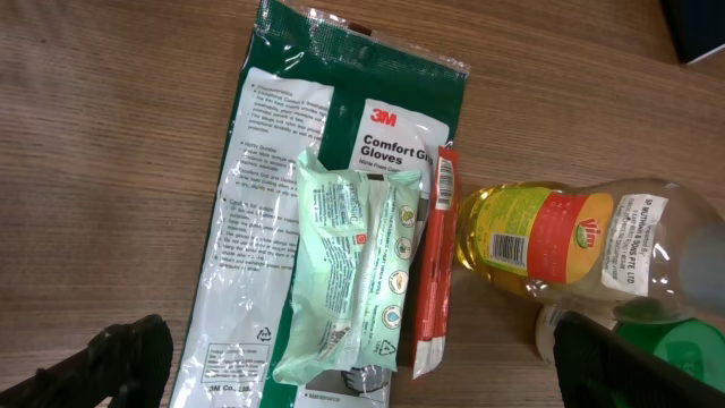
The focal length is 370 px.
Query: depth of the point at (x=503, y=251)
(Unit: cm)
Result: Somewhere near 19.7 centimeters.
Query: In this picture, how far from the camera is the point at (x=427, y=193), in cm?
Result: 23.0 centimeters, roughly.
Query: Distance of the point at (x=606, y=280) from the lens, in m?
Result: Looks like 0.148 meters.
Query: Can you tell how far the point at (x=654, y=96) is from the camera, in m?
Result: It's 0.295 meters away.
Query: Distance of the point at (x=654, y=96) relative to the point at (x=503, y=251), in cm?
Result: That's roughly 21.9 centimeters.
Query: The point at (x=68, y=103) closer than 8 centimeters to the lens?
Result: Nope.
